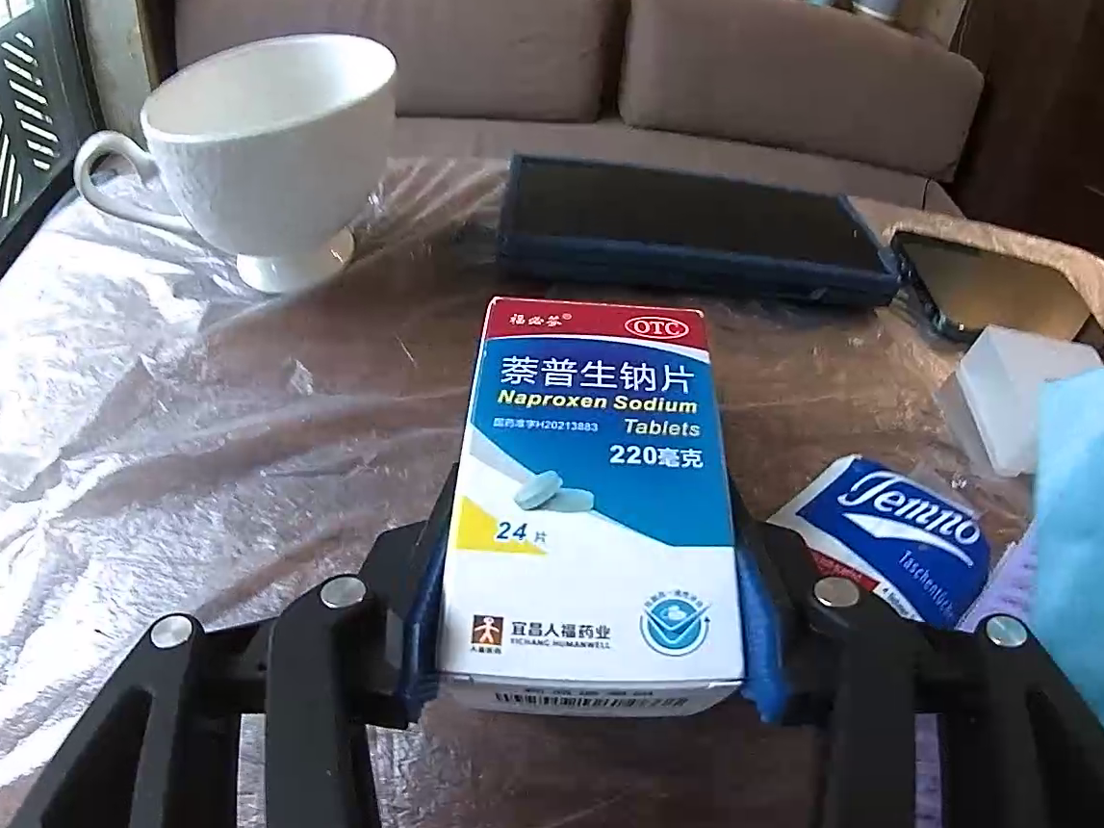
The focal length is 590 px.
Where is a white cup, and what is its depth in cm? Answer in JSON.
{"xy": [274, 157], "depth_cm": 13.1}
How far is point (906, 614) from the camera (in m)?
0.103
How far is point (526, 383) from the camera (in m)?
0.117
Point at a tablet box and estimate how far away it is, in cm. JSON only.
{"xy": [592, 484], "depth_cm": 10.1}
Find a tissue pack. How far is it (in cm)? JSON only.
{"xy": [890, 532], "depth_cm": 11.7}
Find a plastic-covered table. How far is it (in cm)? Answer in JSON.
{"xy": [140, 426], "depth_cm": 13.5}
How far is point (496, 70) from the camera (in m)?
1.064
